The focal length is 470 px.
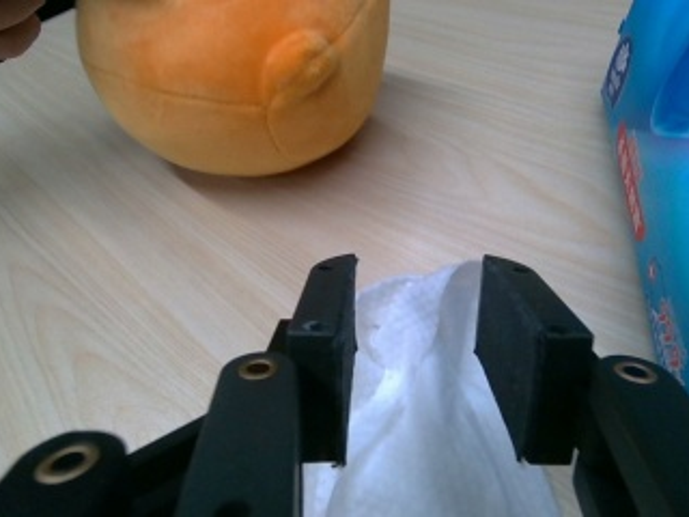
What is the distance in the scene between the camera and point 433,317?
15.2 cm

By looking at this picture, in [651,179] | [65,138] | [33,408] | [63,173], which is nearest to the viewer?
[651,179]

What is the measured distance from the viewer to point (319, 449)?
7.8cm

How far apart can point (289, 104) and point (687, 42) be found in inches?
5.65

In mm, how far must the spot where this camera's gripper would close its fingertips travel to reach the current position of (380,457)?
54

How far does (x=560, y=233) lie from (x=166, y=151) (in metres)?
0.18

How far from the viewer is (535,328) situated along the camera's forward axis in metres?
0.07

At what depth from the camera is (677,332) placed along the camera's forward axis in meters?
0.12

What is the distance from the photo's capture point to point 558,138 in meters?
0.22

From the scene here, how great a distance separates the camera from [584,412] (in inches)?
2.68

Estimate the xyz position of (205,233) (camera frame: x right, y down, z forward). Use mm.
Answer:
(-67, -12, 230)

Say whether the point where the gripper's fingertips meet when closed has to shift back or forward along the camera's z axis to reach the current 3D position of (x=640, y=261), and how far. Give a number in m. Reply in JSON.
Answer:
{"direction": "forward", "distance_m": 0.037}

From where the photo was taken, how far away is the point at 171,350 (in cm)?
18.9

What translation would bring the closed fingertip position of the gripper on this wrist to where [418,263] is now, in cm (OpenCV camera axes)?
(1.5, -0.4, 7.8)

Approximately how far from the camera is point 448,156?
230 millimetres

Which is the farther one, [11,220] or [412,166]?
[11,220]

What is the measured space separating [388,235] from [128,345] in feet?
0.38

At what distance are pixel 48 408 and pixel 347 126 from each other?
168 mm

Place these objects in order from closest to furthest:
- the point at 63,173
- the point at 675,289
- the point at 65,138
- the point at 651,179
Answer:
1. the point at 675,289
2. the point at 651,179
3. the point at 63,173
4. the point at 65,138

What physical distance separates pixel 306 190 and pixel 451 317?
4.43 inches

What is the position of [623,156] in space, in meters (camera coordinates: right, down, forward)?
(0.106, -0.039, 0.171)

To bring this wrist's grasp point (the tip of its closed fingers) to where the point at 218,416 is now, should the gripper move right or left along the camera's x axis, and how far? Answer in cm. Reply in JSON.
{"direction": "left", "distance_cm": 3.1}

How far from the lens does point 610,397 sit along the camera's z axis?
60mm

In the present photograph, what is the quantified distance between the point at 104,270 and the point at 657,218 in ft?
0.75

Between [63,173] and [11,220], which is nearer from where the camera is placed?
[11,220]

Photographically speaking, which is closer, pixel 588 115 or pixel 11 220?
pixel 588 115

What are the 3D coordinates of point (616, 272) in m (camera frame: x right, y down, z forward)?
(0.101, 0.005, 0.166)
